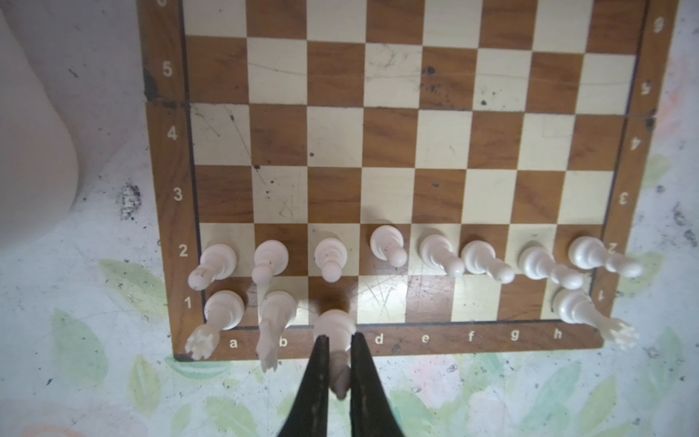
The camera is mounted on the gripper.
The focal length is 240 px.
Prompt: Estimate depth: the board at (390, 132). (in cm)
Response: 11.4 centimeters

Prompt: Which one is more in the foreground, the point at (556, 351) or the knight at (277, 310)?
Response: the knight at (277, 310)

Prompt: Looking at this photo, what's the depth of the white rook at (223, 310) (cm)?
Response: 11.4 centimeters

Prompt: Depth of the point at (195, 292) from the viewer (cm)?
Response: 12.2 centimeters

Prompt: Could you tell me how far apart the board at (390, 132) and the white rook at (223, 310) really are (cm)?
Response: 10.9 centimeters

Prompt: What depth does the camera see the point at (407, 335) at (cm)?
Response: 13.2 centimeters

